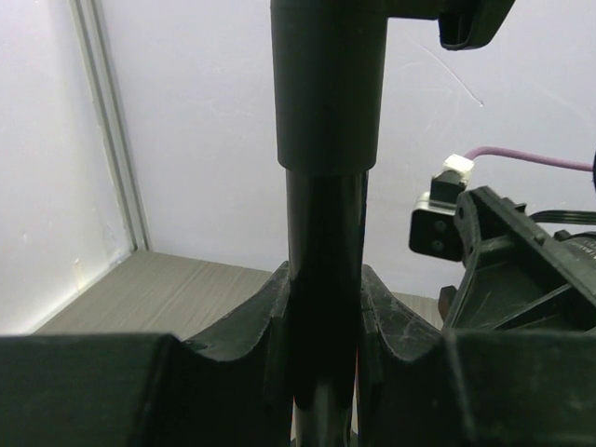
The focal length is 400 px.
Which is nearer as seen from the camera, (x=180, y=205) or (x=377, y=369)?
(x=377, y=369)

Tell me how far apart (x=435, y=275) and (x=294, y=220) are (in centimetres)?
61.9

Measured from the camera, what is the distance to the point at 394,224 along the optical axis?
0.645 m

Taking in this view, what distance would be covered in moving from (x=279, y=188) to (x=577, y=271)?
541 millimetres

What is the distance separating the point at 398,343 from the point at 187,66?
64.6 centimetres

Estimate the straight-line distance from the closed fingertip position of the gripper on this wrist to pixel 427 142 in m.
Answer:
0.480

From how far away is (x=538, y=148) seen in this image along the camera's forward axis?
1.743 ft

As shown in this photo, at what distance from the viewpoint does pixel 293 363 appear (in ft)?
0.368

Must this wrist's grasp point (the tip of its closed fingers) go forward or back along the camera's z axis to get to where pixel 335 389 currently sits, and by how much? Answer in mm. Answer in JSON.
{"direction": "back", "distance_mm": 37}

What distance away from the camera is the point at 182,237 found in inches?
30.86

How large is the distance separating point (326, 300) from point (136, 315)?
1.954ft

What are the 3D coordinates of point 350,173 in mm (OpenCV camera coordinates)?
(11, -11, 85)

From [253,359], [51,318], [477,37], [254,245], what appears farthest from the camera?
[254,245]

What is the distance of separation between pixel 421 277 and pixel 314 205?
0.622 metres

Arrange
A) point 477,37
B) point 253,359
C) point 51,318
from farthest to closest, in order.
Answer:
point 51,318 → point 477,37 → point 253,359

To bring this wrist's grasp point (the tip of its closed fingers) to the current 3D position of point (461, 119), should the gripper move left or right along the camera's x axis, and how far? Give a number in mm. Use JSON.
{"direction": "right", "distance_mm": 219}

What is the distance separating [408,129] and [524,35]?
0.184 m

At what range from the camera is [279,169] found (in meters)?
0.662

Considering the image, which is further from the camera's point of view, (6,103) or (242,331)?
(6,103)

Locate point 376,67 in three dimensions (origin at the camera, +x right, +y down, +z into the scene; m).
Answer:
(0.016, -0.031, 0.079)

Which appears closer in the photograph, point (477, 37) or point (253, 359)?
point (253, 359)

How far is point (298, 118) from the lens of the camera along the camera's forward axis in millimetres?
81

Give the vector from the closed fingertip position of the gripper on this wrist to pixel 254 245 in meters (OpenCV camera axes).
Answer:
(-0.087, 0.021, 0.592)

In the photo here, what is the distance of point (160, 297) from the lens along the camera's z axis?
0.663 meters

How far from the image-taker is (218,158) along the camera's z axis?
27.04 inches

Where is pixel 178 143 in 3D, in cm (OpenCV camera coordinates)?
(-20.1, -13.5, 69.8)

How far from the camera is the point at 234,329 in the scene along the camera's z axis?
8.6cm
